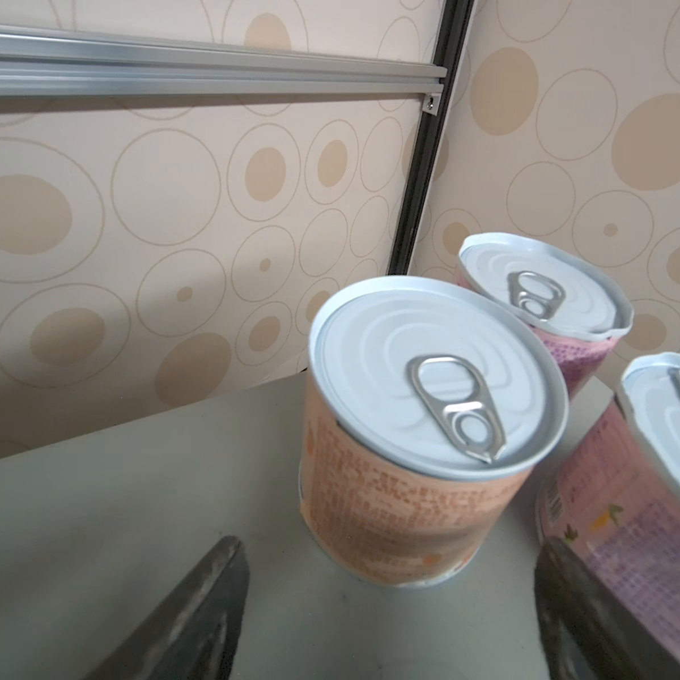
the orange can gripper-relative location	Right by 9 millimetres, then up by 27 millimetres, then forward by 7 millimetres.
